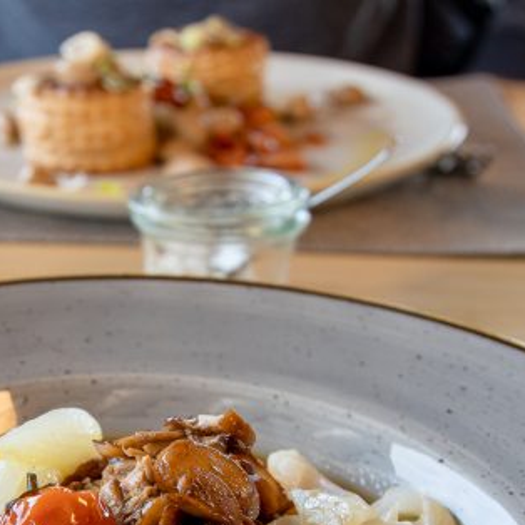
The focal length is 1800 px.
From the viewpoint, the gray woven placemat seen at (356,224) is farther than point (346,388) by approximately 0.18 meters.
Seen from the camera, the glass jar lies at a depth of 0.62 meters.
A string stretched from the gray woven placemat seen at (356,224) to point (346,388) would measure 0.20 meters.
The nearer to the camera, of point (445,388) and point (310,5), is point (445,388).
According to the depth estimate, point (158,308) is 0.57 meters from the camera.
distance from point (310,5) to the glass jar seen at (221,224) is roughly 0.44 meters
